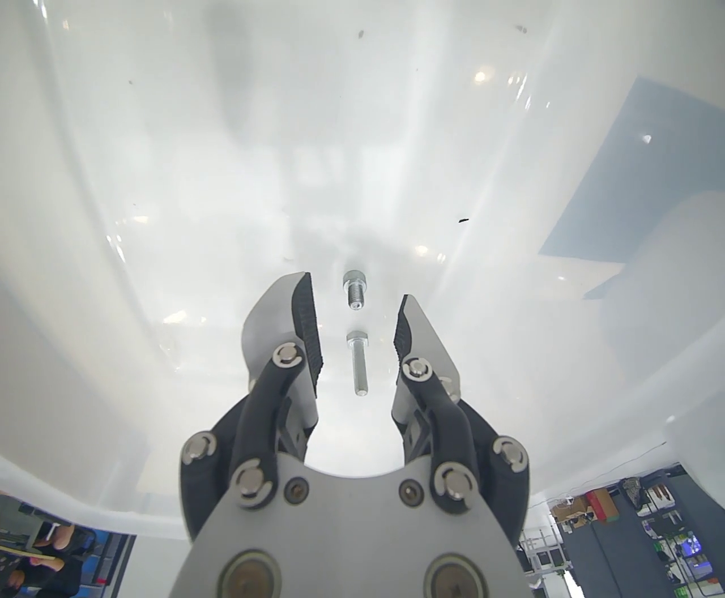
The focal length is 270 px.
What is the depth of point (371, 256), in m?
0.14
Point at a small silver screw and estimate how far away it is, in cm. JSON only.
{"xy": [353, 281], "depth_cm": 14.3}
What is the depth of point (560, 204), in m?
0.12
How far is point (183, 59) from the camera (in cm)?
8.5
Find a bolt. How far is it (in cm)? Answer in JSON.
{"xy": [355, 339], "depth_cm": 17.3}
